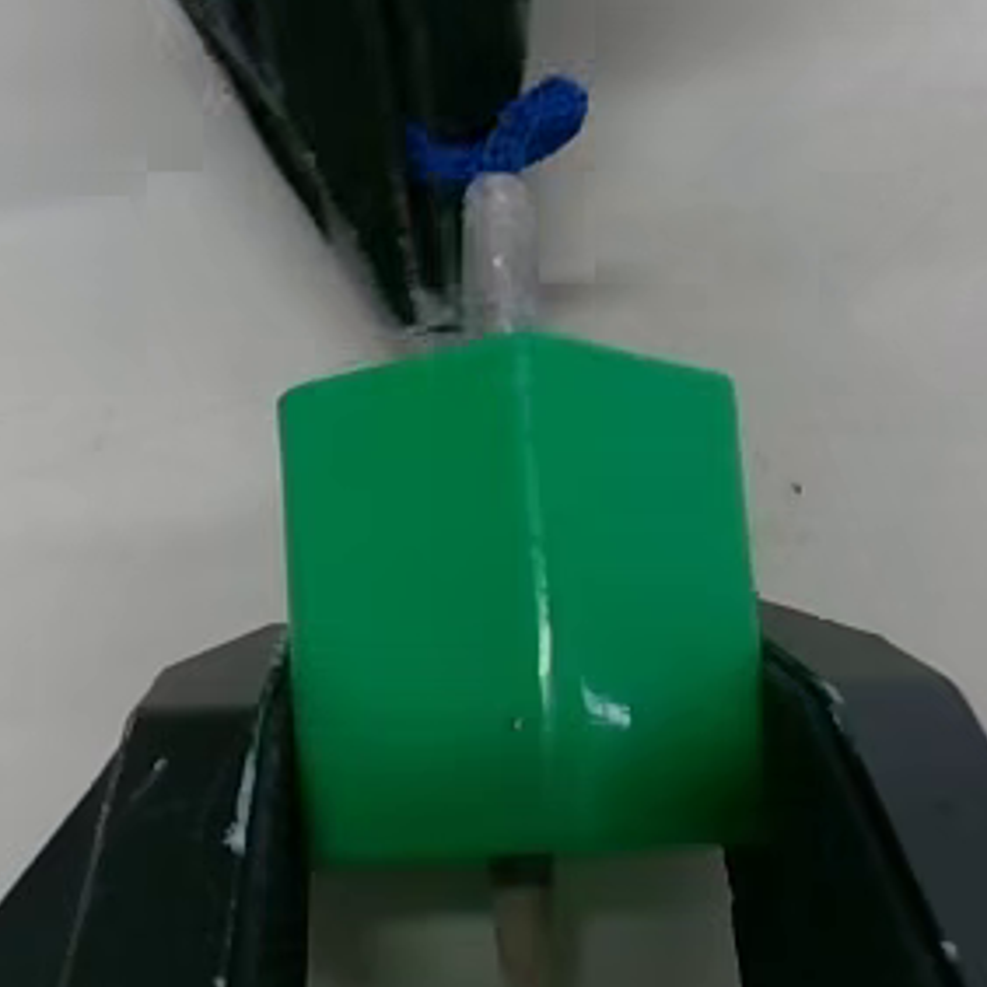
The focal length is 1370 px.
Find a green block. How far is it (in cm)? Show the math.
Position in the image: (516, 509)
Edge pixels: (508, 338), (535, 851)
Apparent size = sqrt((535 - 508)^2 + (851 - 338)^2) = 514 px
Real size: about 2.9 cm
Distance from the camera = focal length * real size / apparent size = 1370 * 2.9 / 514 = 7.7 cm
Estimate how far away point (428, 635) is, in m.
0.078
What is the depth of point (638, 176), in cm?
11.2
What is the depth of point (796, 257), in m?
0.109
